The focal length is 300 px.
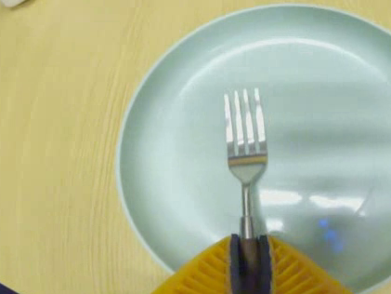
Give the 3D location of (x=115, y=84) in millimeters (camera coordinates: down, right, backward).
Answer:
(-59, -71, -247)

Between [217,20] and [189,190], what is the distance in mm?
131

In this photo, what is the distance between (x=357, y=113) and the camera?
0.541ft

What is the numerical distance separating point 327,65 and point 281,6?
2.26 inches

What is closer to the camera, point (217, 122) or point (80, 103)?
point (217, 122)

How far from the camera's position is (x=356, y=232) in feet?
0.478

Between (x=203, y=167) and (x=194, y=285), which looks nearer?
(x=194, y=285)

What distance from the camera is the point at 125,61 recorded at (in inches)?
9.96

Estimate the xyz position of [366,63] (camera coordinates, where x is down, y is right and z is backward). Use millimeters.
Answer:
(-62, 112, -168)

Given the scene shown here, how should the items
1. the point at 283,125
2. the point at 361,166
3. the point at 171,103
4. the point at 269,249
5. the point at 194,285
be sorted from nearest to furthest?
1. the point at 194,285
2. the point at 269,249
3. the point at 361,166
4. the point at 283,125
5. the point at 171,103

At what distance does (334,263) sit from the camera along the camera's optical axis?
0.469 ft

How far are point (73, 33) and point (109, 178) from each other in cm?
19.7

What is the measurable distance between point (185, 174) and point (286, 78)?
0.097 meters

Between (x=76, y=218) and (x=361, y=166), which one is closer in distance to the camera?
(x=361, y=166)

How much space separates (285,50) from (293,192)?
0.363 ft

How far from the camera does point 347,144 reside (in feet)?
0.535

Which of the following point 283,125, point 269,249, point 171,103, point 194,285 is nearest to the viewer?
point 194,285

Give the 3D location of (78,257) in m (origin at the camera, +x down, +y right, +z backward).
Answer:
(0.102, -0.098, -0.212)

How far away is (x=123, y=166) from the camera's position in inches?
7.19

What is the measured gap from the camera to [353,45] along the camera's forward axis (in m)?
0.170

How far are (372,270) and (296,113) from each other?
4.68 inches

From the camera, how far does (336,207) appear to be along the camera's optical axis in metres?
0.155

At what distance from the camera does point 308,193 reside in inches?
6.45
